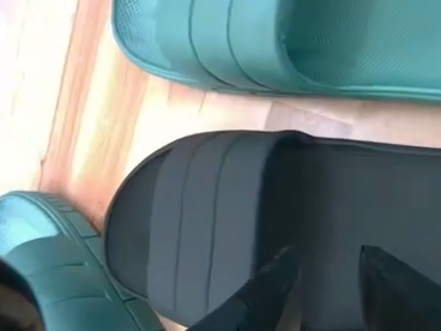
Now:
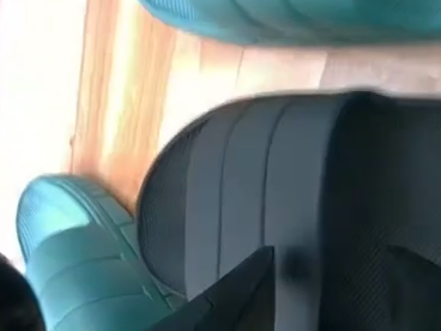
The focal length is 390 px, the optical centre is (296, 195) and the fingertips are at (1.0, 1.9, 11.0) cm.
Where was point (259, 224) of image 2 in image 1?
[210, 236]
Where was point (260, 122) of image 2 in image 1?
[215, 150]
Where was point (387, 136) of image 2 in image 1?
[309, 166]
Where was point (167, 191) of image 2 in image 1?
[134, 206]
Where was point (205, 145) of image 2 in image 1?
[171, 166]
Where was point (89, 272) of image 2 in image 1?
[53, 277]
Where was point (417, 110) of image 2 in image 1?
[331, 147]
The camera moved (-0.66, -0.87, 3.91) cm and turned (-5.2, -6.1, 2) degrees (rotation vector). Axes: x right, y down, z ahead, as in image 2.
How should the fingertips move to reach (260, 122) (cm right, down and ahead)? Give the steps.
In image 1: (215, 150)
Lens distortion: small
With the camera's turn undone = (215, 150) rotated by (5.2, 6.1, -2) degrees = (255, 117)
Shift in x = 255 - 260 = -5 px, too small to triangulate
Depth ~ 11.9 cm
Right of the camera = (x - centre x) * depth / focal length = (260 - 296) * 11.9 / 390 = -1.1 cm
Down from the camera = (y - centre y) * depth / focal length = (122 - 195) * 11.9 / 390 = -2.2 cm
From the fingertips = (right, down, depth) - fingertips = (-1.1, -2.2, 11.9) - (1.0, 1.9, 11.0) = (-2.1, -4.1, 0.9) cm
Between the fingers? no
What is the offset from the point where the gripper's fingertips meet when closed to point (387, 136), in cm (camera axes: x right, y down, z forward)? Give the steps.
In image 1: (309, 166)
Lens distortion: small
With the camera's turn undone = (309, 166) rotated by (5.2, 6.1, -2) degrees = (350, 128)
Shift in x = 350 - 387 = -37 px
Pixels from centre = 350 - 296 = 54 px
Depth = (focal length * move right - pixels from centre * move ahead) / shift = (390 * (-0.66) - 54 * 3.91) / (-37) = (-257.4 - 211.14) / (-37) = -468.54 / (-37) = 12.7 cm
Right of the camera = (x - centre x) * depth / focal length = (387 - 296) * 12.7 / 390 = 3.0 cm
Down from the camera = (y - centre y) * depth / focal length = (136 - 195) * 12.7 / 390 = -1.9 cm
From the fingertips = (right, down, depth) - fingertips = (3.0, -1.9, 12.7) - (1.0, 1.9, 11.0) = (2.0, -3.8, 1.7) cm
Between the fingers? no
